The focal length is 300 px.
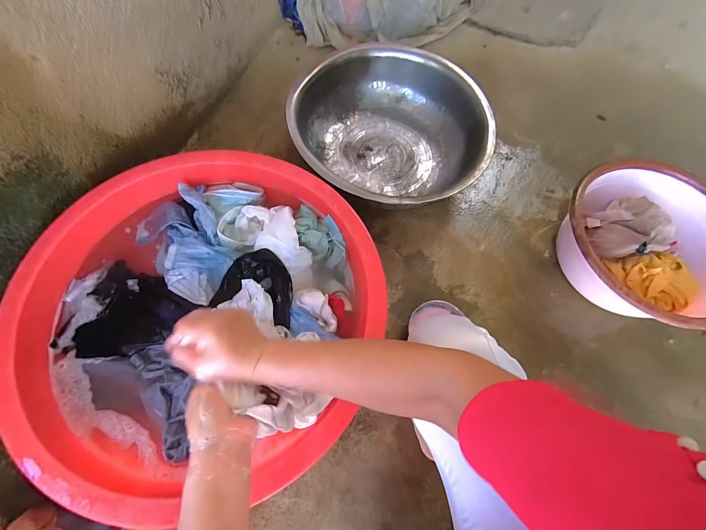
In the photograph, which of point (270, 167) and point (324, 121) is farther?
point (324, 121)

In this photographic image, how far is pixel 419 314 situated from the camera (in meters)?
0.713

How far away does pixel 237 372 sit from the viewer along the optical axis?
1.064ft

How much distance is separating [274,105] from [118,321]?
0.725 meters

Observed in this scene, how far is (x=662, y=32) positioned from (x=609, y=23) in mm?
172

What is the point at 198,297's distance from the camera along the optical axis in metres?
0.616

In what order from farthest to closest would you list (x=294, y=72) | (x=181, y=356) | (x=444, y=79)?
(x=294, y=72), (x=444, y=79), (x=181, y=356)

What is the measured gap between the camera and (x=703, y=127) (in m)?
0.945

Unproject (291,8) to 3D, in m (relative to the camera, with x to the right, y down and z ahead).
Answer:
(-0.206, -0.863, 1.027)

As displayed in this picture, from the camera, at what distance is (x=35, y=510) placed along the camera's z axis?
0.485 meters

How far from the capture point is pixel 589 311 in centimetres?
76.2

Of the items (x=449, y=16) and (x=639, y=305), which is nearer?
(x=639, y=305)

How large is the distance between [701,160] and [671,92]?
0.243 meters

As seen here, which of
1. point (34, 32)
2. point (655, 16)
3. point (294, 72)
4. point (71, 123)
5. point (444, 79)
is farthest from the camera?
point (655, 16)

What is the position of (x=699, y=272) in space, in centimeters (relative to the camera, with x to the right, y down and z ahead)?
(81.7, 1.7, 71.8)

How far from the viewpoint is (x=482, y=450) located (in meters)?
0.204

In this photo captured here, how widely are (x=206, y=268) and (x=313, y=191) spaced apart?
28.1 centimetres

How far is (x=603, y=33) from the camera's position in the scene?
112.5 centimetres

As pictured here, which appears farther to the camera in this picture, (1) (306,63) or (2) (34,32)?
(1) (306,63)

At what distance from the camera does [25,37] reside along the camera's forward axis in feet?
1.640

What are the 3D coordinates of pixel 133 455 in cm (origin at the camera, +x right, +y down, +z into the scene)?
(-36.3, 31.5, 50.4)

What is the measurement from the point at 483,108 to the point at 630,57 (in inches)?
29.34

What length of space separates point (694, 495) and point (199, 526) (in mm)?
323
